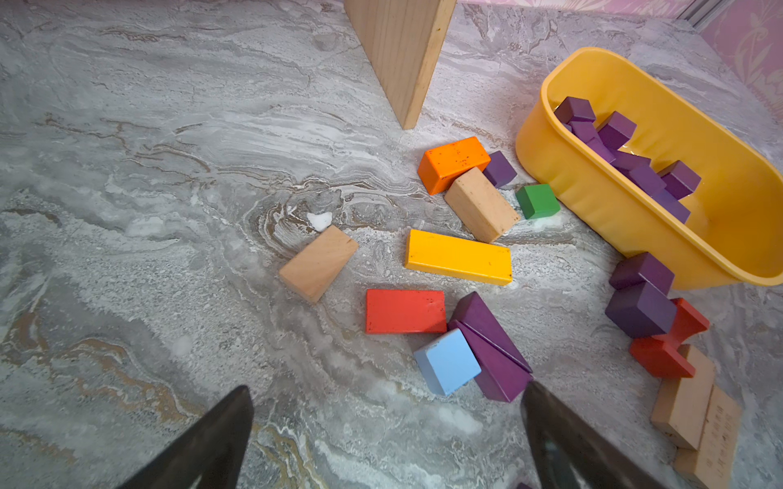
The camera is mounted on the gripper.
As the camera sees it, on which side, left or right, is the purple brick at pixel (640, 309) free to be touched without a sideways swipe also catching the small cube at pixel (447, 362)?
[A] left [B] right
B
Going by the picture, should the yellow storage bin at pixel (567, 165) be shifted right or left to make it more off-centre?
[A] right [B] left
A
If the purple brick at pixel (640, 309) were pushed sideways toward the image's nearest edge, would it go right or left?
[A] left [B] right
B
